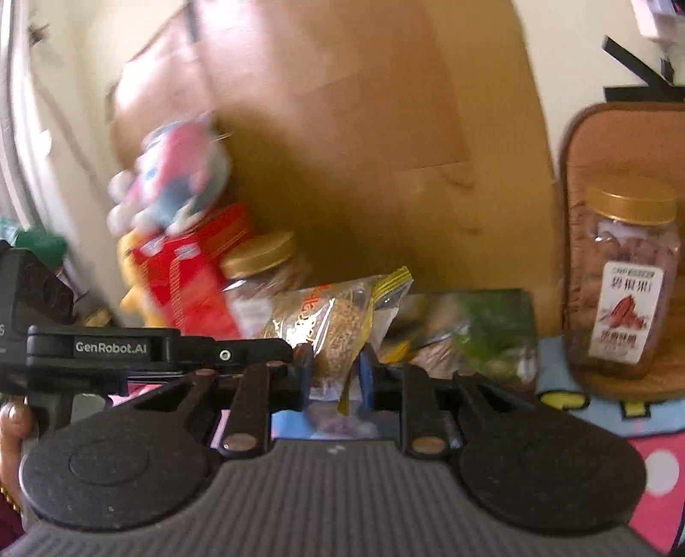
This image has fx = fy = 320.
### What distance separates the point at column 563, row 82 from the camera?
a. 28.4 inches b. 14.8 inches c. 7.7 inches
c

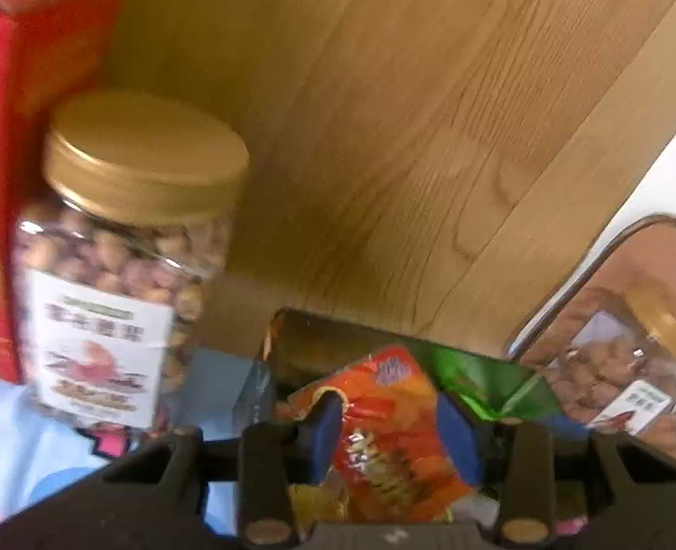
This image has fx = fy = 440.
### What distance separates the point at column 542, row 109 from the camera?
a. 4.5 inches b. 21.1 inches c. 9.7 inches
c

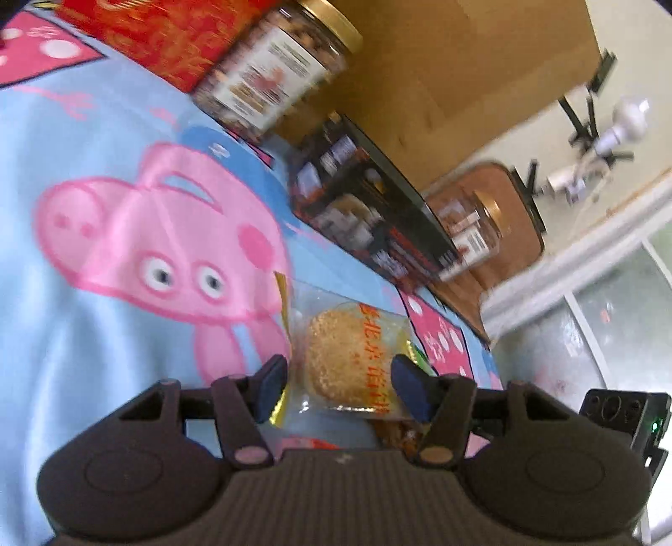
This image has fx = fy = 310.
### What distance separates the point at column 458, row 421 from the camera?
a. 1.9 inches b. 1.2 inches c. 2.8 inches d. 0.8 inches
c

